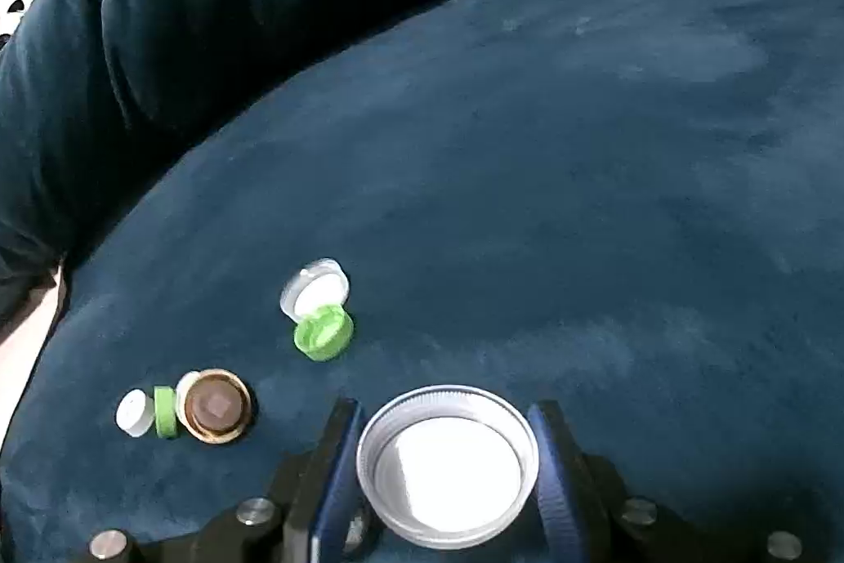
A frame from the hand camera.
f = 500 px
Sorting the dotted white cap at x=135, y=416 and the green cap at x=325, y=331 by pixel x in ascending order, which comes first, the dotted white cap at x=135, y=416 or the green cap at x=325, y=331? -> the dotted white cap
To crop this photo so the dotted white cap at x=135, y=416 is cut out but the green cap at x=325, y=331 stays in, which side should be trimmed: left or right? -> left
